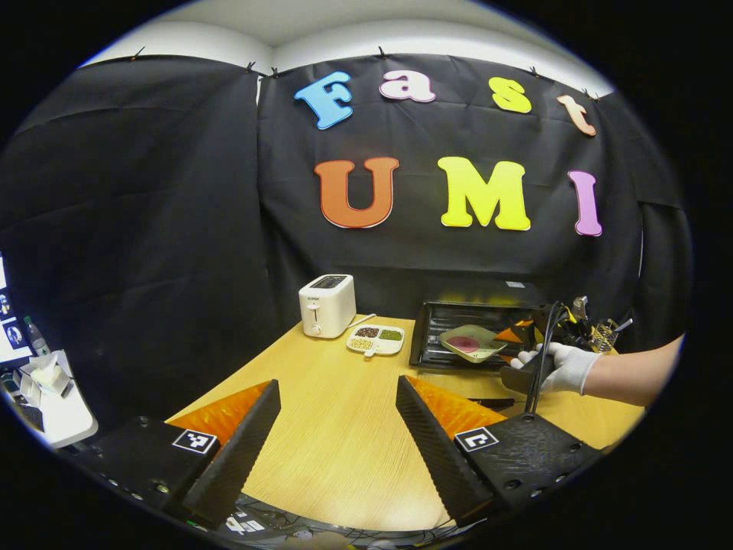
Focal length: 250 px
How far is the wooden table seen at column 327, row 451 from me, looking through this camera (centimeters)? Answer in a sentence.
In camera coordinates, the wooden table seen at column 327, row 451 has a depth of 28.5 cm.
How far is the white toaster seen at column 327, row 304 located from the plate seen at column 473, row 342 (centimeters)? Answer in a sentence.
A straight line from the white toaster seen at column 327, row 304 to the plate seen at column 473, row 342 would be 36.9 cm long.
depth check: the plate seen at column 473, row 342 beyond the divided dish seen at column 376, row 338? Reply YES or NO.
NO
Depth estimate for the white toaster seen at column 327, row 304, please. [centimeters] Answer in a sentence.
In camera coordinates, the white toaster seen at column 327, row 304 has a depth of 60.5 cm.
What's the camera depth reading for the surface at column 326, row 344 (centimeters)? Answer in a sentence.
Looking through the camera, the surface at column 326, row 344 is about 61.7 cm away.
